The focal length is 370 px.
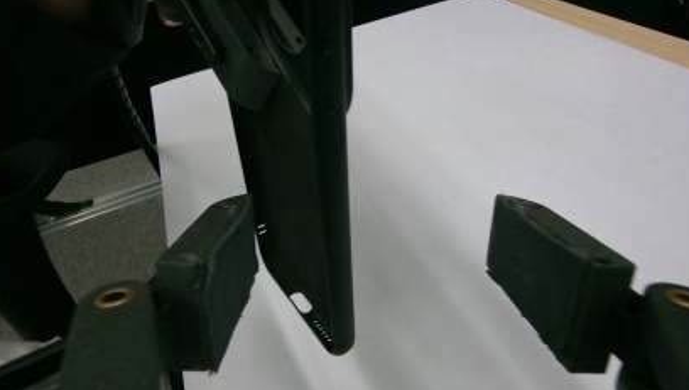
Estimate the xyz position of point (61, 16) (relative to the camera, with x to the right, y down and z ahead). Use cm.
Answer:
(-14.6, -9.3, 18.7)

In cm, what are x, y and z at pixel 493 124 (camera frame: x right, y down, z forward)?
(13.4, -6.4, 32.9)

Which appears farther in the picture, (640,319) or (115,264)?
(115,264)

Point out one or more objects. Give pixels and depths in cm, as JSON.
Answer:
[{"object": "case", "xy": [309, 203], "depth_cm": 13.2}]

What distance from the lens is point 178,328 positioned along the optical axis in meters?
0.070

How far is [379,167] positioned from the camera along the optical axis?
305 mm

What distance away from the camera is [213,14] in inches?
4.76

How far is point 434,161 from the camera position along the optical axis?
0.303 metres

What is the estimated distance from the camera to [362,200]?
11.11 inches

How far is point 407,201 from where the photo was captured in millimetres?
275

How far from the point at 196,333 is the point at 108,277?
119.5 cm

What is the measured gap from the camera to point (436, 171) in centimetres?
29.5

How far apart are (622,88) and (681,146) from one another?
0.086 metres

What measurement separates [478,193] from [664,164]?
0.457 ft

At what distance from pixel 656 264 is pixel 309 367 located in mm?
211

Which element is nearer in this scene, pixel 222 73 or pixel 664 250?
pixel 222 73

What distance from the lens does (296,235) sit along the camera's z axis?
0.511ft
